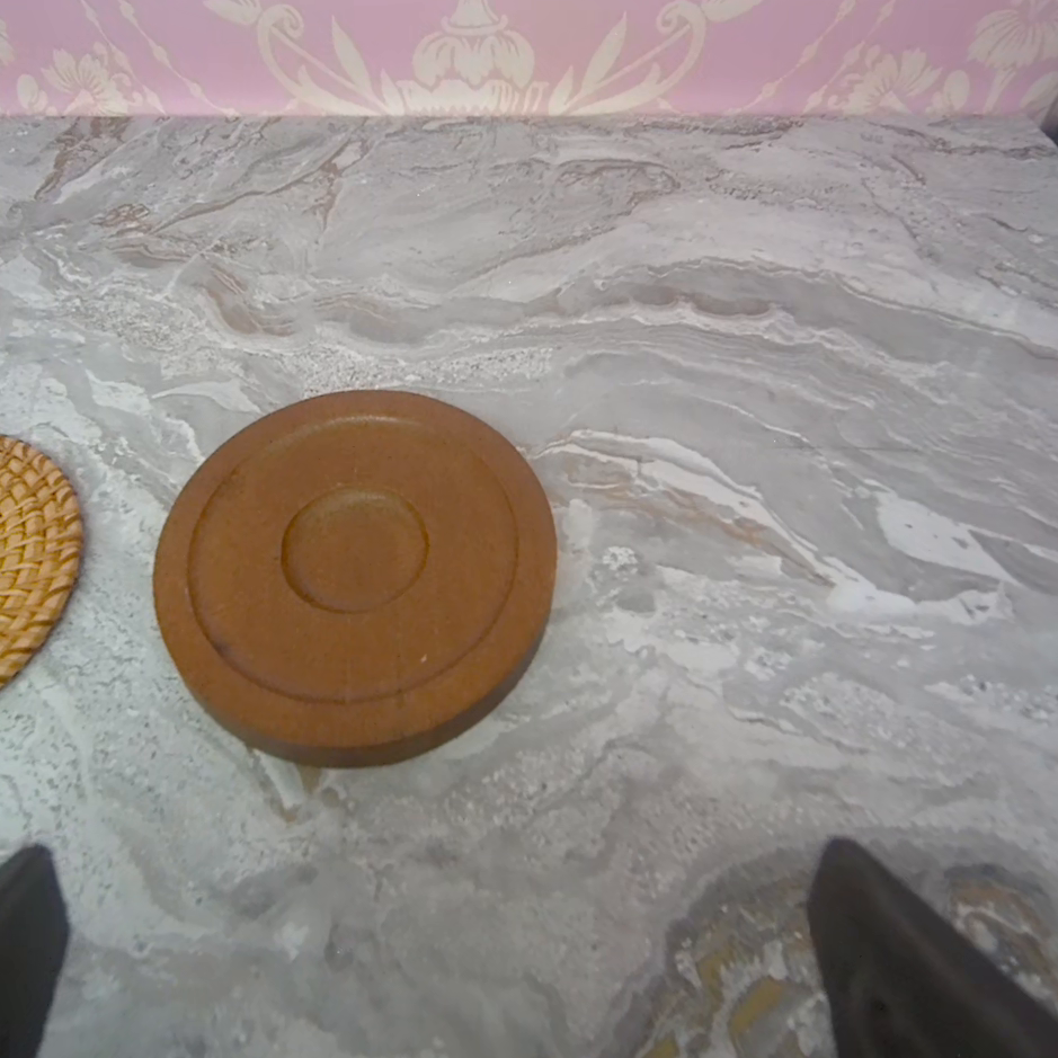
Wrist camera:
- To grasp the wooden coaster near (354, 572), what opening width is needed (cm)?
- 10.7 centimetres
